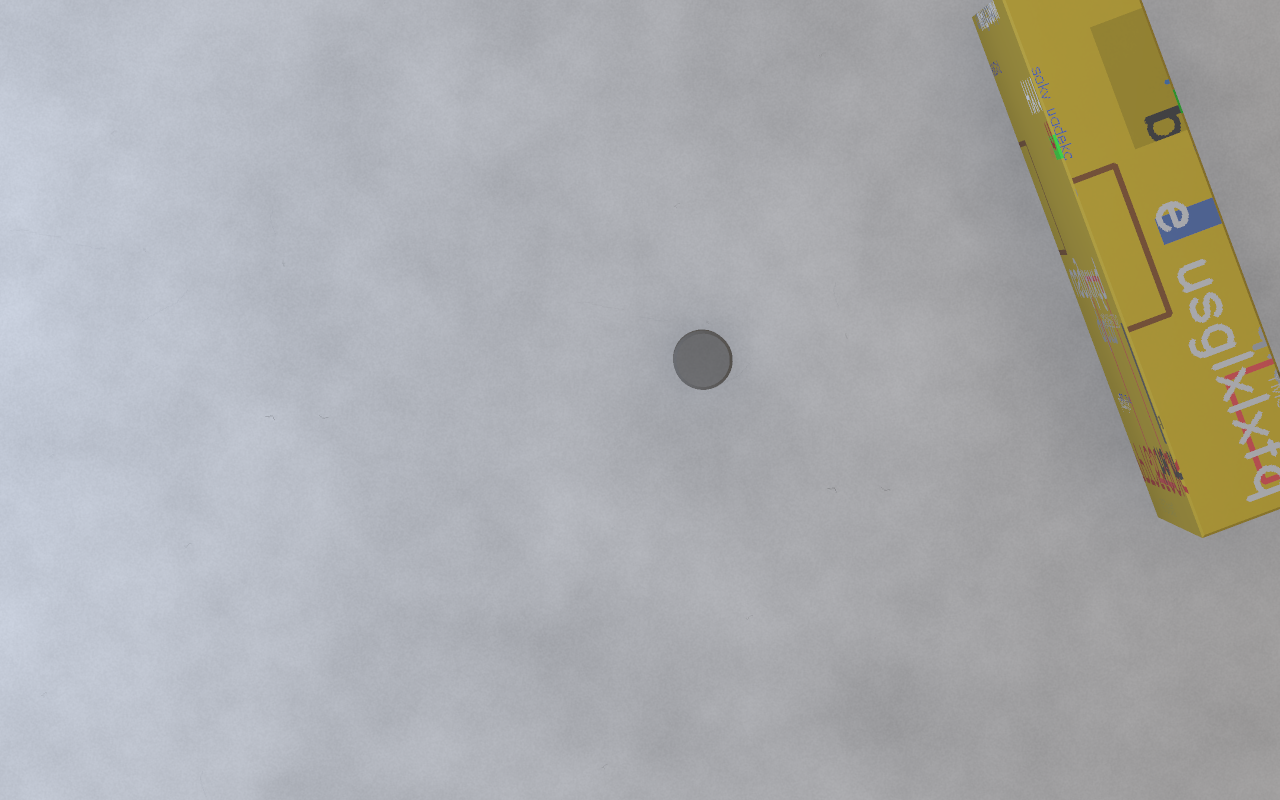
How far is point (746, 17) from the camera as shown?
119.9 centimetres

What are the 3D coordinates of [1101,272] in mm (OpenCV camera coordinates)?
(141, -39, 1110)

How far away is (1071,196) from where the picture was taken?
1.113 m

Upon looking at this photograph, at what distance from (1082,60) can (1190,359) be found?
0.096m

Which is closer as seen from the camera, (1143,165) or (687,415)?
(1143,165)

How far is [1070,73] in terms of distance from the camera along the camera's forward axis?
3.615ft

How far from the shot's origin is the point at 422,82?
1.200m

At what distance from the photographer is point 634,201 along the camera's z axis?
1.201m

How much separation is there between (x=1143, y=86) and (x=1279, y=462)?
0.121m

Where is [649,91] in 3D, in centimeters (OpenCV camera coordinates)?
(0.3, -10.2, 120.0)

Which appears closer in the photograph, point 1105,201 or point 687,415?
point 1105,201

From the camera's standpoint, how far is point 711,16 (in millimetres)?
1199

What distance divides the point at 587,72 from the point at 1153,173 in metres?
0.202

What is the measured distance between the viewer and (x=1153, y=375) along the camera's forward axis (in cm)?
110.5

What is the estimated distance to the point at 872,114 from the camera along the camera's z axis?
1200mm

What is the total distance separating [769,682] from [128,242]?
0.257 metres

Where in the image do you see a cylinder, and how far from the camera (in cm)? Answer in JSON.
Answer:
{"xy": [702, 359], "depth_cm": 117.7}
